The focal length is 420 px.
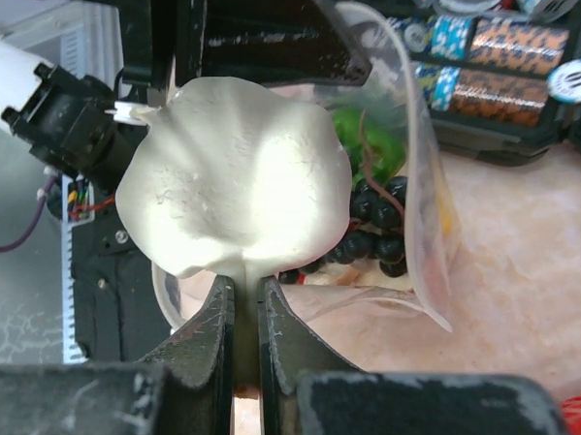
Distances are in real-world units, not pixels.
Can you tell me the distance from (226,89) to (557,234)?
0.348 m

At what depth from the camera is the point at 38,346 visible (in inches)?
16.55

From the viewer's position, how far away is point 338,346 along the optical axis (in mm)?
374

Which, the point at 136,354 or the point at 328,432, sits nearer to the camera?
the point at 328,432

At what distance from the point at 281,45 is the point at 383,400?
0.537 feet

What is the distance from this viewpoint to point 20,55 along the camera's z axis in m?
0.331

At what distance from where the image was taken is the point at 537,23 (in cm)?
38.2

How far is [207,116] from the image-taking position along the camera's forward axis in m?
0.133

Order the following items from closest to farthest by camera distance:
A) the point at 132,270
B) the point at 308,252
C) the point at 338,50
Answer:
the point at 308,252 → the point at 338,50 → the point at 132,270

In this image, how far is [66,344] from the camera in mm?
415

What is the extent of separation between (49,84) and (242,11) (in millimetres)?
260

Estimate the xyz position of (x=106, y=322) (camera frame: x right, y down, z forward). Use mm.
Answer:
(-189, 107, 413)

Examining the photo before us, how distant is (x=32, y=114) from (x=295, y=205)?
1.020 feet

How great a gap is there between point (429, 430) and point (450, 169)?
0.406m

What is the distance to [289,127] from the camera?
0.434ft

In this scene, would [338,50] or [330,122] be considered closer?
[330,122]

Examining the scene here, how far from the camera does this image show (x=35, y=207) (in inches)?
19.07

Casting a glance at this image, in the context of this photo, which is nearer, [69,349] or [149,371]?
[149,371]

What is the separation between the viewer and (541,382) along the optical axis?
336 mm

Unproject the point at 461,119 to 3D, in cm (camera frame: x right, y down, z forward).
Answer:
(14.4, -8.3, 36.7)

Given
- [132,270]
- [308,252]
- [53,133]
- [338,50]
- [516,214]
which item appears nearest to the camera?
[308,252]

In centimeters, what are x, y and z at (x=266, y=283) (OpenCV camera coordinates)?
(-0.8, 2.1, 13.0)

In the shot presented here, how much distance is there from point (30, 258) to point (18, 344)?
96 mm
